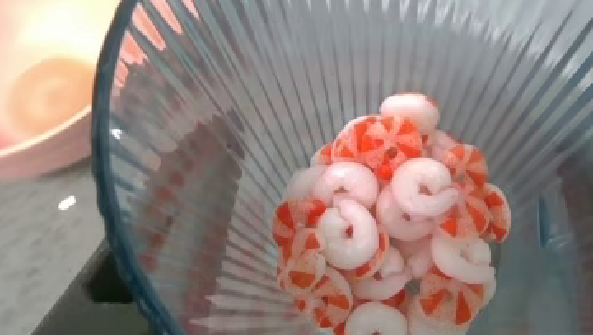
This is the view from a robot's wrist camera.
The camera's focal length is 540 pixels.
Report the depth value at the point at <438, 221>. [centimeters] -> 12.3 centimeters.
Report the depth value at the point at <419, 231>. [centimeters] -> 12.4 centimeters.
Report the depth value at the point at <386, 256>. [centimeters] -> 12.5 centimeters.
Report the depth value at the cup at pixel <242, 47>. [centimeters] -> 11.5 centimeters.
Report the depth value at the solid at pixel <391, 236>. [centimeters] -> 12.6 centimeters.
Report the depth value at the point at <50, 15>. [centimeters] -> 32.7 centimeters.
